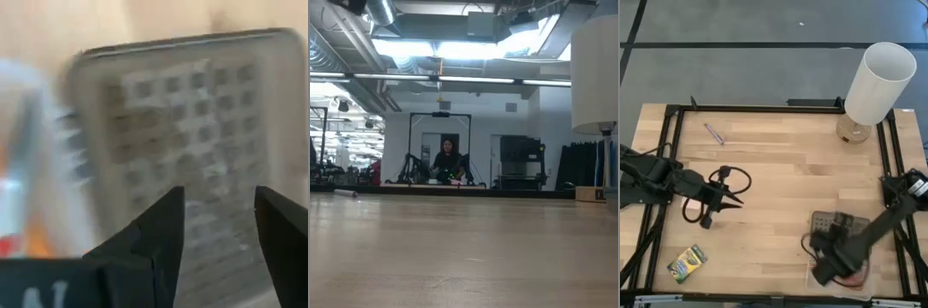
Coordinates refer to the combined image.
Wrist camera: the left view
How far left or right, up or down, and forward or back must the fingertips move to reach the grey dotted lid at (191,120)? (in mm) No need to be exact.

Left: 14 millimeters, up: 12 millimeters and forward: 84 millimeters.

